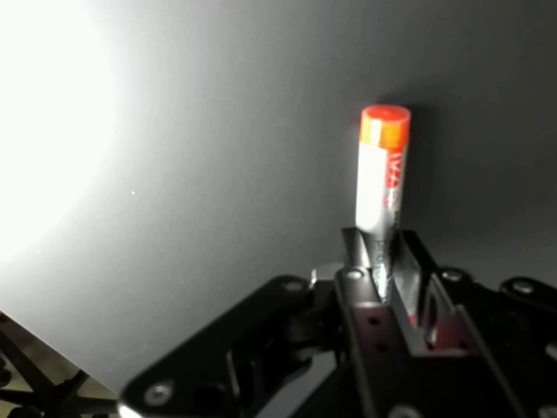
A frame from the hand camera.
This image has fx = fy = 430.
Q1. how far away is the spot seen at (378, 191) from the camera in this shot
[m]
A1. about 0.152 m

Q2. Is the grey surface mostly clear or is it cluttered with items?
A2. The grey surface is mostly clear.

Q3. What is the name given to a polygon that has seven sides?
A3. A heptagon

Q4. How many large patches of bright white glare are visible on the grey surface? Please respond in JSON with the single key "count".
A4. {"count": 1}

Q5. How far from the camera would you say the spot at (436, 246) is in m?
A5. about 0.195 m

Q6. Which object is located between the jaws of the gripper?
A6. A whitish cylinder with an orange end

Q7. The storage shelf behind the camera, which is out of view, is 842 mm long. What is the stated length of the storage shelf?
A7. The storage shelf is 842 mm long.

